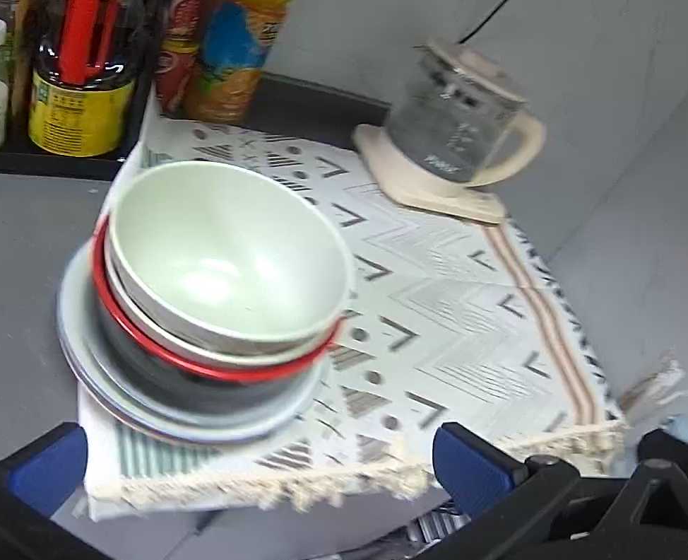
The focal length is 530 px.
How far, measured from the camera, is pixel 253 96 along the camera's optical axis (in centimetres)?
66.5

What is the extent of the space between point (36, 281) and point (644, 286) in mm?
1212

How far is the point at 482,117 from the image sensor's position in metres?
0.601

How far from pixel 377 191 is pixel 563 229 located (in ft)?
2.513

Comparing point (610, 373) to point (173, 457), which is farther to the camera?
point (610, 373)

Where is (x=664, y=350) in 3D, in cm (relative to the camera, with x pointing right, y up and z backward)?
(74.9, -15.0, -105.0)

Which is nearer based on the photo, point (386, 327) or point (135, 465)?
point (135, 465)

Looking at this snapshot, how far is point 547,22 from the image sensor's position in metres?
0.732

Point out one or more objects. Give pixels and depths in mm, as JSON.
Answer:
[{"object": "pale green bowl", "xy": [226, 261], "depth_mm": 382}, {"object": "patterned cloth", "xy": [466, 310], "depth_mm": 581}, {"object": "grey-blue plate", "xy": [97, 380], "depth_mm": 295}]

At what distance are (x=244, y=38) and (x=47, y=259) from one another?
0.318m

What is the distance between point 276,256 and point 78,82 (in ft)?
0.759

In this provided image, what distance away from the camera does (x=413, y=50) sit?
71.0cm

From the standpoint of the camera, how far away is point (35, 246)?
0.384m

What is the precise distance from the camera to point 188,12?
508mm

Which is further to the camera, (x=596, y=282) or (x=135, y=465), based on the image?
(x=596, y=282)

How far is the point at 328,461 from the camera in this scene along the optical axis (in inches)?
14.91

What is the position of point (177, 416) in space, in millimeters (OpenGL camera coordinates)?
(-101, -84, -306)

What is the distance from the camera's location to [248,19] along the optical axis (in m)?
0.513
